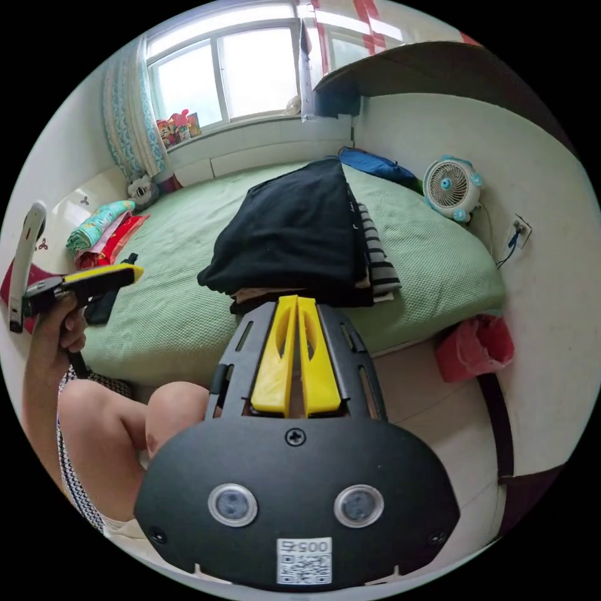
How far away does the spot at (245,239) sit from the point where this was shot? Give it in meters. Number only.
0.320

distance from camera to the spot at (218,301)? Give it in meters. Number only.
0.399

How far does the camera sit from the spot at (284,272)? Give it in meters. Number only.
0.287

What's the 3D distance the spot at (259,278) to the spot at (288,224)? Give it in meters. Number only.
0.122

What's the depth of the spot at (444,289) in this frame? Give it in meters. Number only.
0.383

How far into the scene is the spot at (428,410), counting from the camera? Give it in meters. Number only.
0.604

